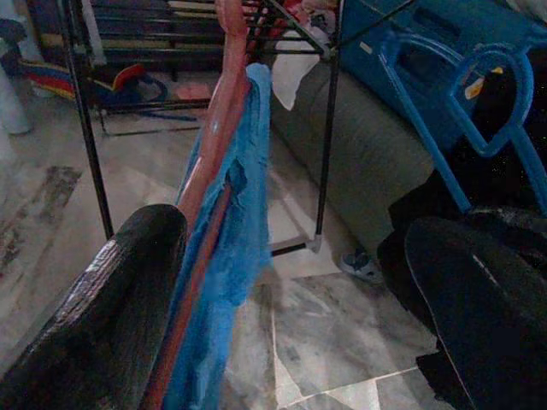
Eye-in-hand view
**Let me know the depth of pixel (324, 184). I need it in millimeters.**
924 millimeters

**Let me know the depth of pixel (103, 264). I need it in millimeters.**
65 millimeters

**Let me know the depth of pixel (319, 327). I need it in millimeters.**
873 millimeters

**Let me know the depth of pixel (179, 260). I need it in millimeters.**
95 millimeters

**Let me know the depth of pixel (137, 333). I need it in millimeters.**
68 millimeters

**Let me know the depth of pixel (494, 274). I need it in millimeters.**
68 millimeters

